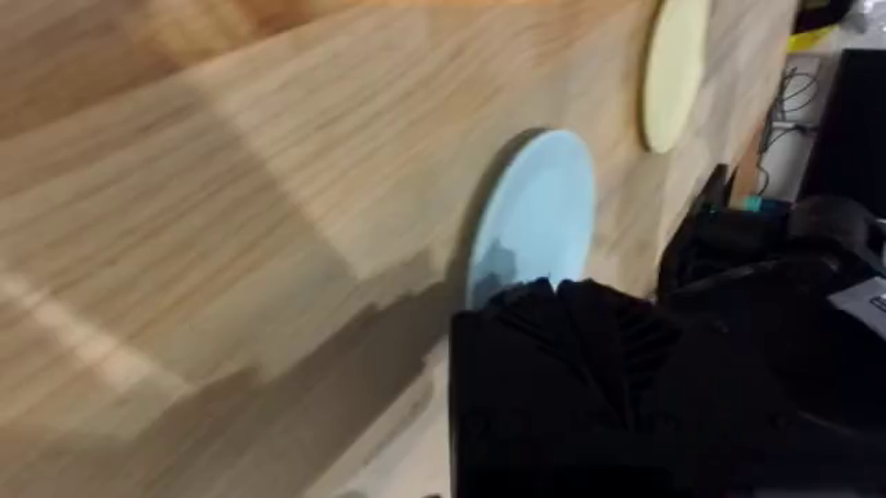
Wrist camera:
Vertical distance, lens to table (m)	0.103
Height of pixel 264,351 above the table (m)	0.000
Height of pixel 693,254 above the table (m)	0.015
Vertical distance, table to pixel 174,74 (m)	0.000
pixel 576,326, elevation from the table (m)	0.062
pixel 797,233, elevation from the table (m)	0.094
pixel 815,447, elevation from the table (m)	0.113
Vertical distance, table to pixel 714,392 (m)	0.096
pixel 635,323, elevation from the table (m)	0.073
